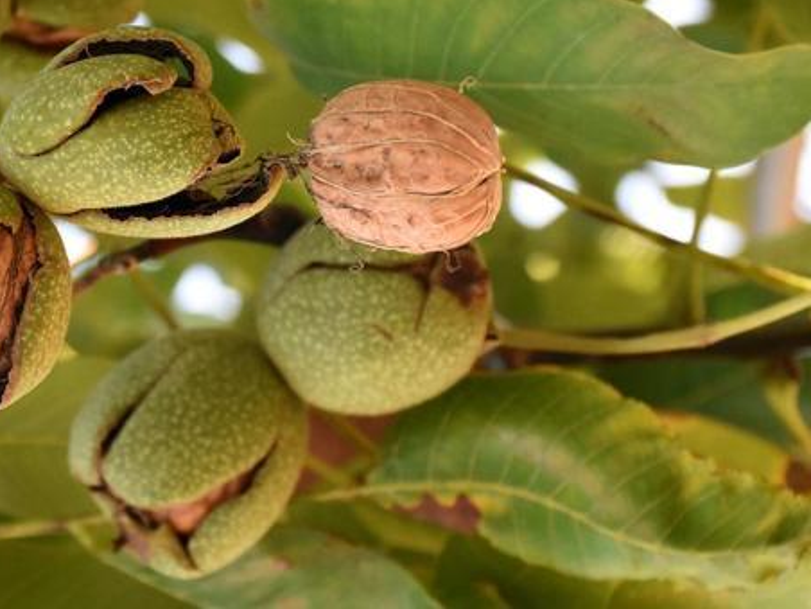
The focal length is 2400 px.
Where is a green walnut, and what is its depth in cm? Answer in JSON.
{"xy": [131, 139], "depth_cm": 44.1}
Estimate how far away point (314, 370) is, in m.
0.508
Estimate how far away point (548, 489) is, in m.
0.500
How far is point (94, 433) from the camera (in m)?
0.511
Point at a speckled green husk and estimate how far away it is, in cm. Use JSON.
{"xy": [192, 444], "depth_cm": 50.1}
